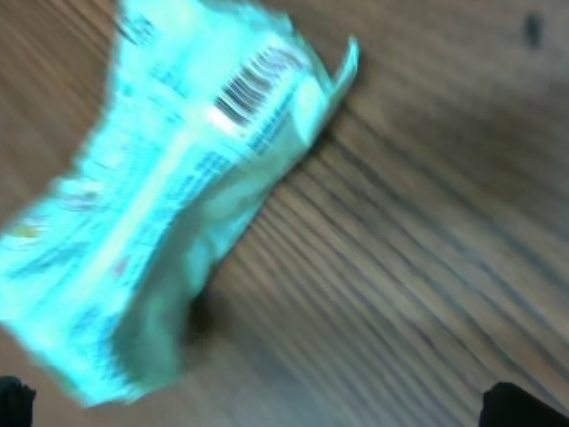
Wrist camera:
Quick one: lateral offset from the jaws to the teal packet at column 87, row 277?
Answer:
0.048 m left
What depth would a depth sensor at the camera report for the teal packet at column 87, row 277?
Answer:
0.145 m
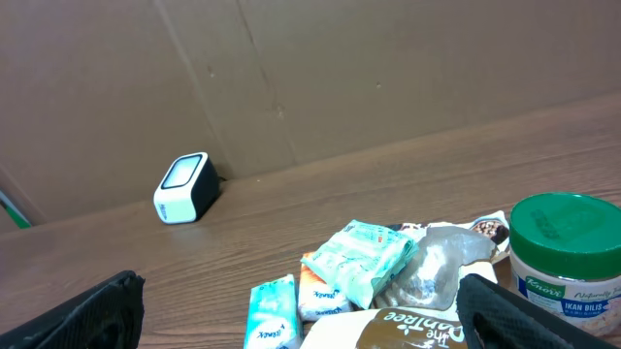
Quick one: lateral offset from the jaws to the small teal pack at column 273, row 328?
Answer:
0.032 m left
What depth would a depth sensor at the camera report for the packet at column 367, row 252?
Answer:
0.288 m
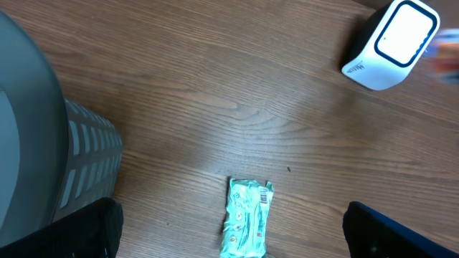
Quick one: lateral offset from the jaws to the white barcode scanner at column 397, row 32?
Answer:
0.259 m right
What depth would a depth sensor at the camera report for the teal packet at column 249, row 196?
Answer:
0.371 m
